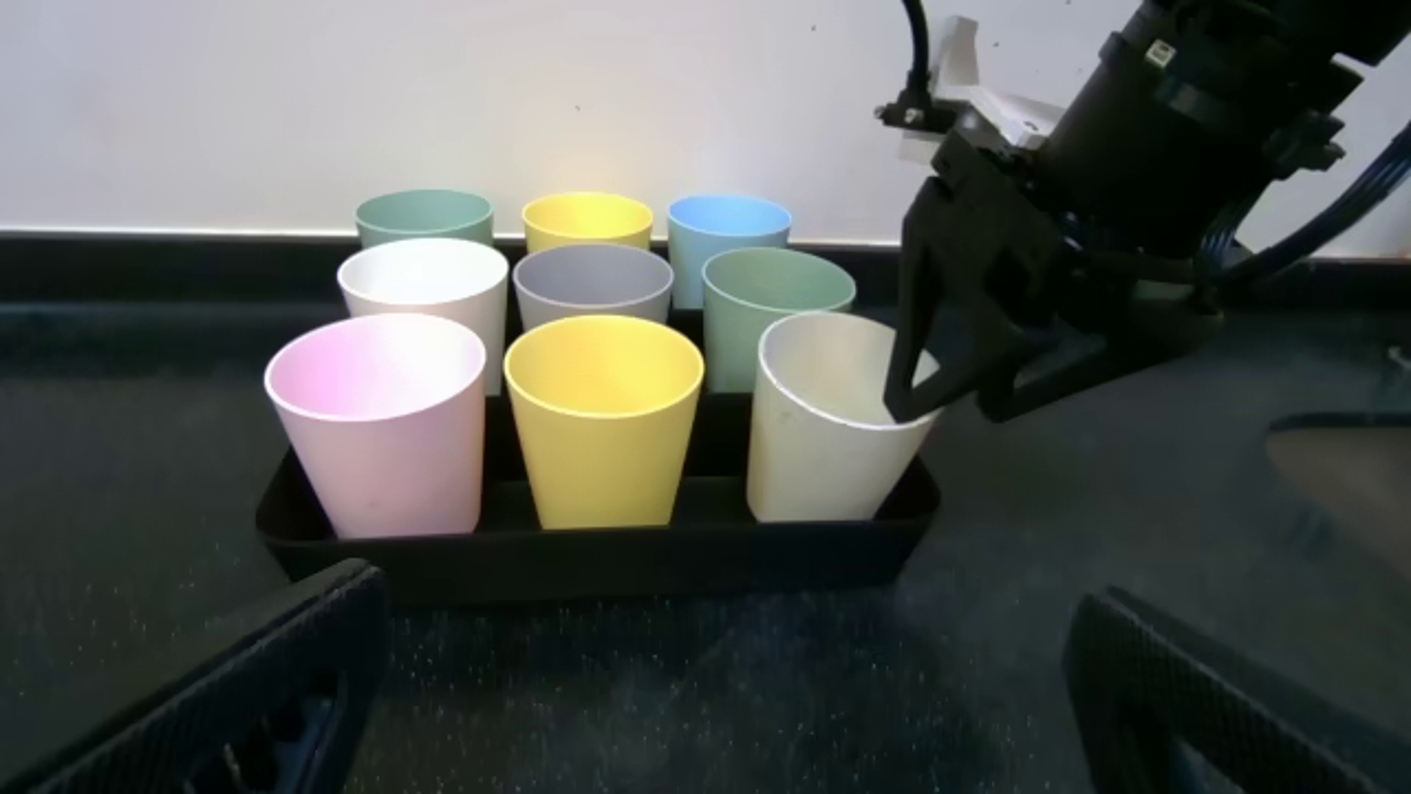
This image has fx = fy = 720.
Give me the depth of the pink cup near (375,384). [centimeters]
30.8

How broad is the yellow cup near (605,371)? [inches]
2.7

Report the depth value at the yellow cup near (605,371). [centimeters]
32.8

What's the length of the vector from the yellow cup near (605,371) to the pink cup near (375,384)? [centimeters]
9.9

